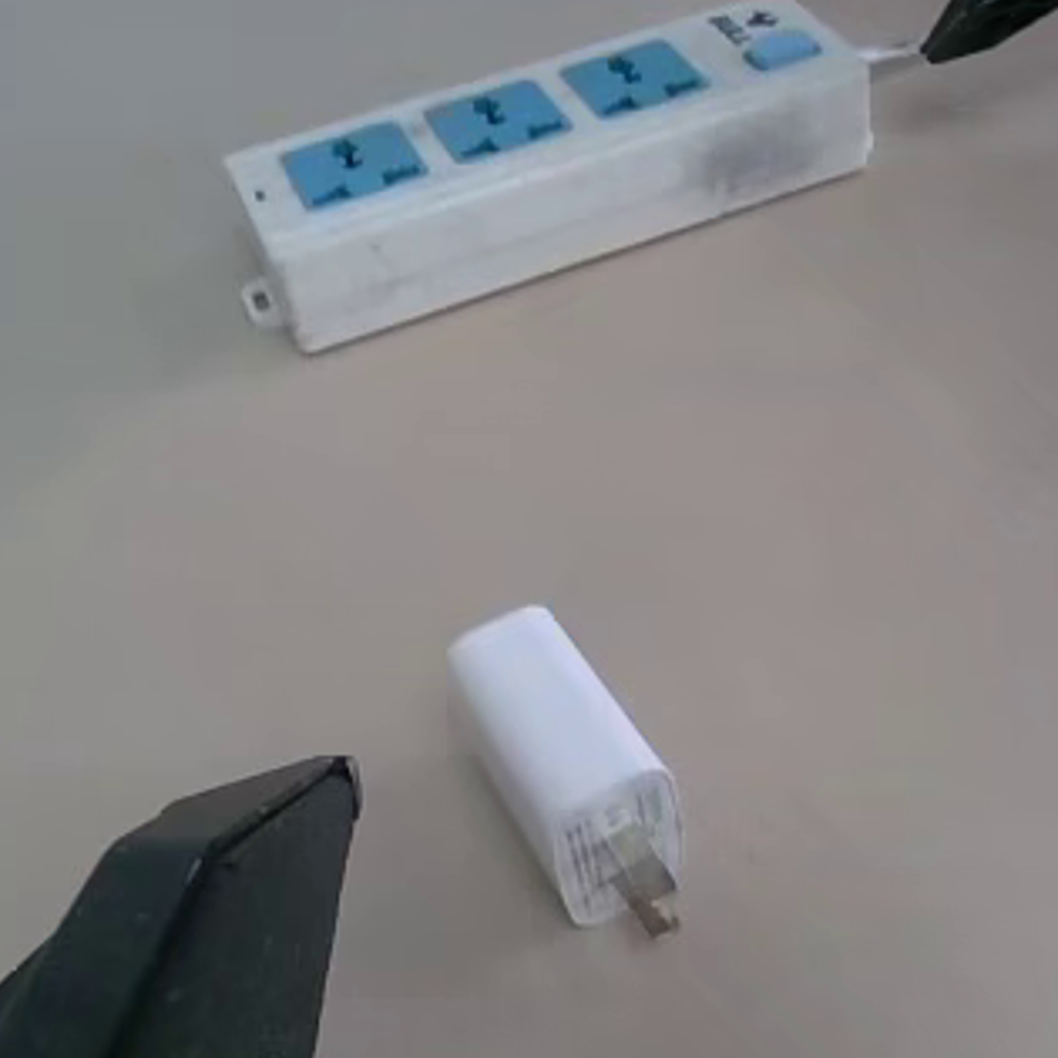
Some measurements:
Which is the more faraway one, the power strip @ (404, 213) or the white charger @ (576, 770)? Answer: The power strip
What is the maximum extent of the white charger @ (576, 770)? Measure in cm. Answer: About 6.3 centimeters
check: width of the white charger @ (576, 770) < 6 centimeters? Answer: Yes
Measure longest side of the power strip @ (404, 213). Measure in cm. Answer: About 16.7 centimeters
